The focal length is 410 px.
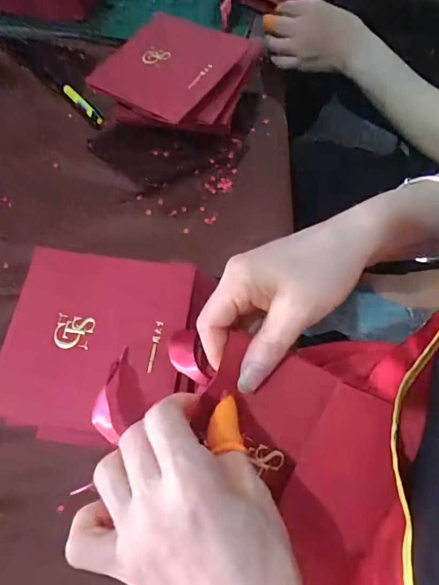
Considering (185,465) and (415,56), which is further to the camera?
(415,56)

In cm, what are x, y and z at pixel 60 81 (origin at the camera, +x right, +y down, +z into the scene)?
(-20.4, -27.2, 52.4)

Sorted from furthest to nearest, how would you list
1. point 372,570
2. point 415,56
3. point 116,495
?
1. point 415,56
2. point 372,570
3. point 116,495

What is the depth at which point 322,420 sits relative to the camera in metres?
0.25

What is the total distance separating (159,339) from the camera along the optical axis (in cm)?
31.8

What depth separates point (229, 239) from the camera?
0.43 meters

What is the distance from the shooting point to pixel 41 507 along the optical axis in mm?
327

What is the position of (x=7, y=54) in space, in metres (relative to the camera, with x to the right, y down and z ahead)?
(-0.276, -0.311, 0.530)

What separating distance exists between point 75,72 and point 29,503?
1.650 ft

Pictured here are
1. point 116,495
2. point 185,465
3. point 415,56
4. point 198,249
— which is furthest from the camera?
point 415,56

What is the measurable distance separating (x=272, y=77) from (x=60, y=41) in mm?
285

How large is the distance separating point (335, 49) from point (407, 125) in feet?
0.44

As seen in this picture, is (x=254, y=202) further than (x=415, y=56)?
No

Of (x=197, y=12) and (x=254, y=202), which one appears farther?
(x=197, y=12)

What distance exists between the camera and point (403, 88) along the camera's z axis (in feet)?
1.61

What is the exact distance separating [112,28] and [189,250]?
1.133ft

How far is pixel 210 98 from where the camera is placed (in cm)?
43.4

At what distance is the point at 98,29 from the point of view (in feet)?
1.77

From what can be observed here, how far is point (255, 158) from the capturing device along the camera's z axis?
477 mm

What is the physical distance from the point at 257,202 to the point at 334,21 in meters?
0.24

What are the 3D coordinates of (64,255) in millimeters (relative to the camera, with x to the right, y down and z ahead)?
(-133, -32, 350)

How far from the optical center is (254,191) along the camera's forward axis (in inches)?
18.05

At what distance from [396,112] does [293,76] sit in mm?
140
